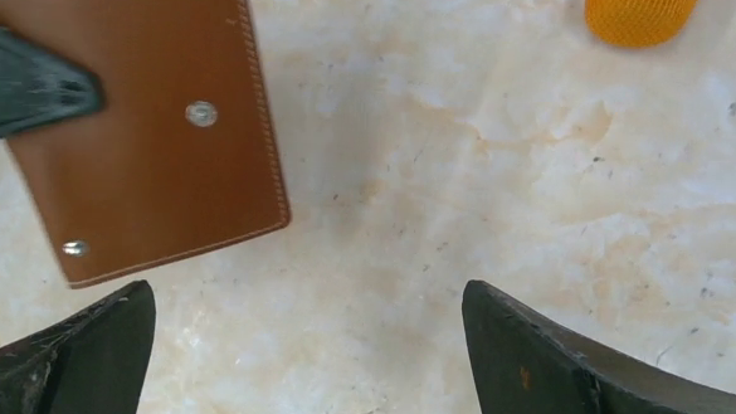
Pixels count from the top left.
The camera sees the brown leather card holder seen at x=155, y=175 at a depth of 19 centimetres.
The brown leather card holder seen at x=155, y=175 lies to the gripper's left.
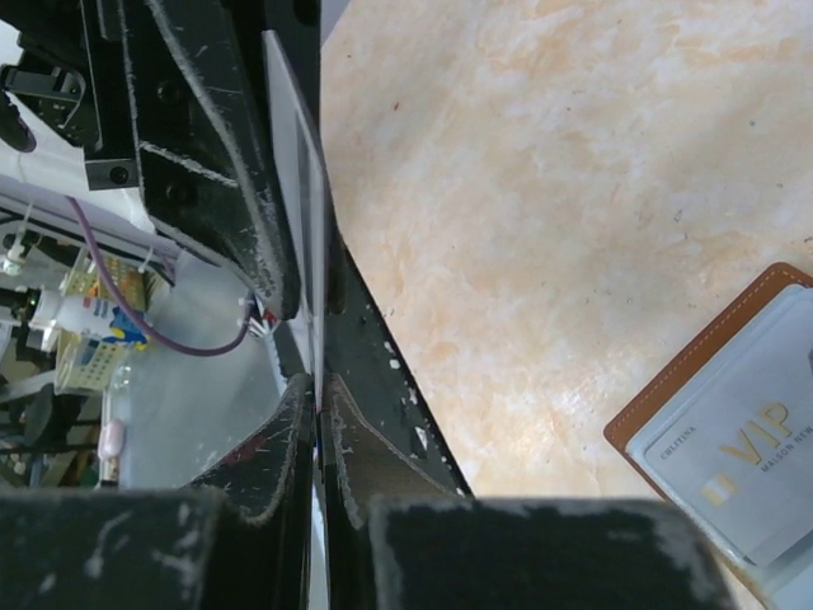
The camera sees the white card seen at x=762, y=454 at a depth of 20 centimetres.
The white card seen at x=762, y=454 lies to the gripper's right.
